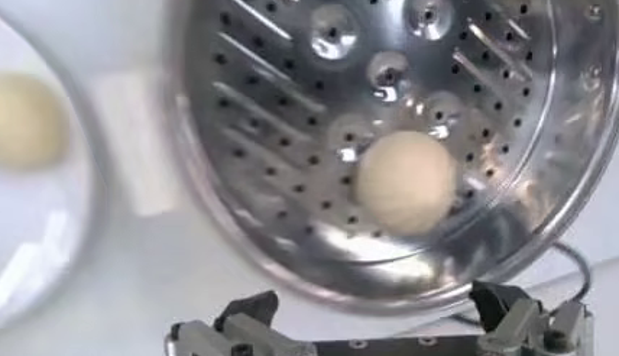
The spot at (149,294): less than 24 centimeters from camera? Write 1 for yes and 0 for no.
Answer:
0
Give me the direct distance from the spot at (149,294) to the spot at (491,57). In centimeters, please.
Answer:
Approximately 40.4 centimeters.
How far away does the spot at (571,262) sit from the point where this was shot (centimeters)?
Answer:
Approximately 61.6 centimeters.
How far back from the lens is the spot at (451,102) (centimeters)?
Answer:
Roughly 35.4 centimeters from the viewpoint.
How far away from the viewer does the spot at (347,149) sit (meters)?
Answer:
Roughly 0.347 meters.
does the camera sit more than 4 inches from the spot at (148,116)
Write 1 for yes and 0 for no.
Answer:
1
